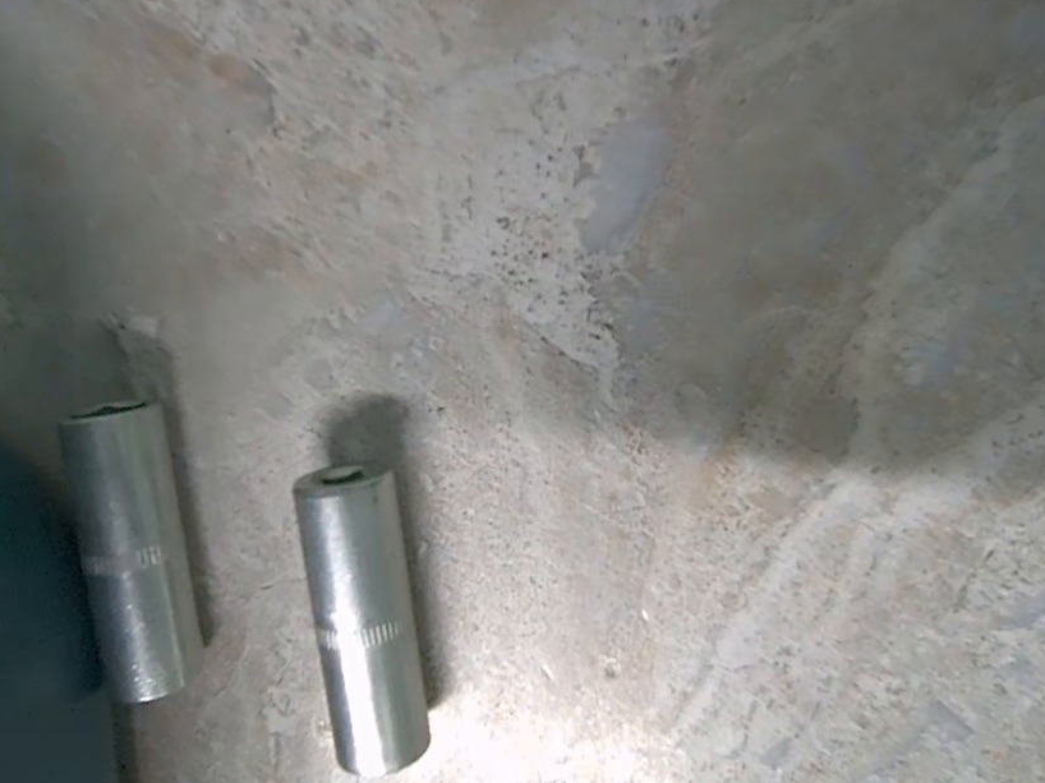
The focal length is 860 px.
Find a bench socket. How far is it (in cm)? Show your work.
Pixel: (133, 566)
Opposite edges: (108, 405), (158, 699)
Apparent size = √((158 - 108)² + (699 - 405)²) = 298 px
True size ≈ 4.7 cm
Depth = focal length × true size / apparent size = 860 × 4.7 / 298 = 13.6 cm
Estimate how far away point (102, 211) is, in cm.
14.5
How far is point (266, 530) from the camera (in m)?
0.153
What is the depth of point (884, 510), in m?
0.139
